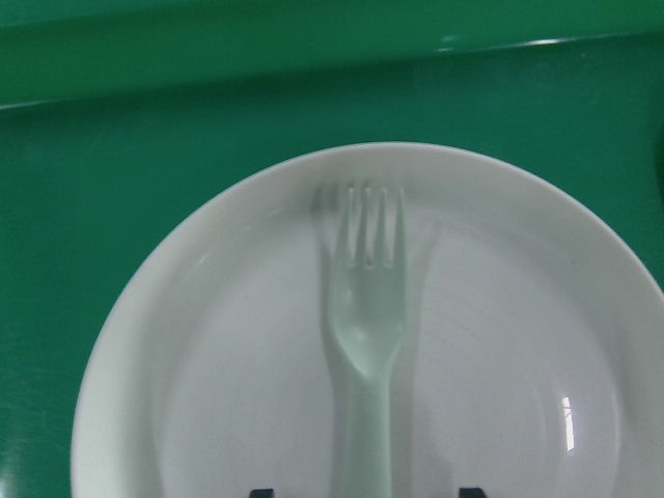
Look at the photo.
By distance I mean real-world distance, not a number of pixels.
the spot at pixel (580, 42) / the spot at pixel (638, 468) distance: 143 millimeters.
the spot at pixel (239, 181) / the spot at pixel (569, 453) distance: 141 millimeters.
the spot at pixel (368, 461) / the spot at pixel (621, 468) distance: 82 millimeters.
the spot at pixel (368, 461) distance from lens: 153 millimeters.
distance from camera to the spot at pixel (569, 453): 156 millimeters.
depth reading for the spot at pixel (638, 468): 153 millimeters.
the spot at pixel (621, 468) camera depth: 154 millimeters.
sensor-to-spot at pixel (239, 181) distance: 162 millimeters.
